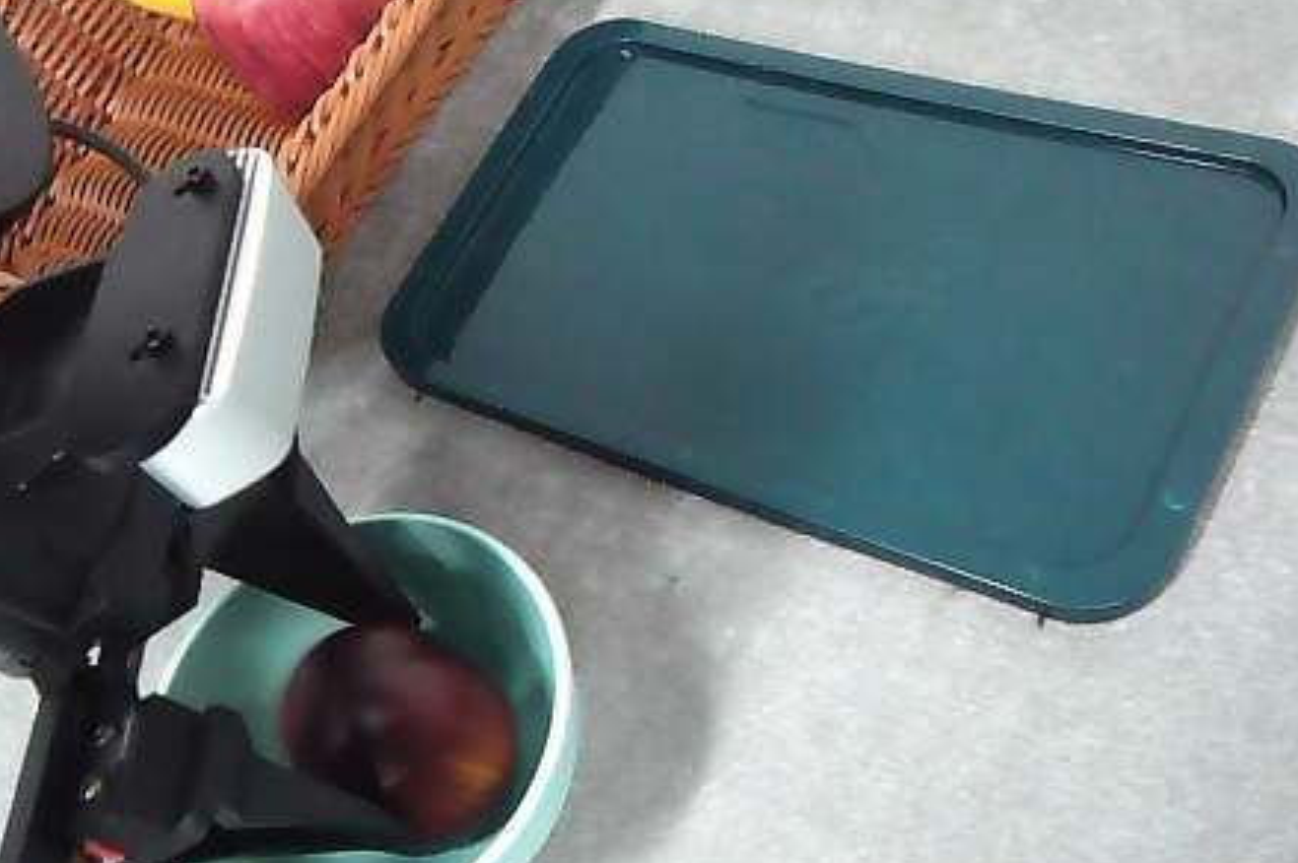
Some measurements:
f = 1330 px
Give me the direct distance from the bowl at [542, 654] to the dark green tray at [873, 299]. It comes to 16.4 cm.
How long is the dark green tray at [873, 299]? Looks like 27.2 cm.
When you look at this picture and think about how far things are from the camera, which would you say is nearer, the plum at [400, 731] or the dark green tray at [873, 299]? Pretty sure it's the plum.
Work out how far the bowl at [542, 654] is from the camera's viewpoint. 34.0 cm or so.
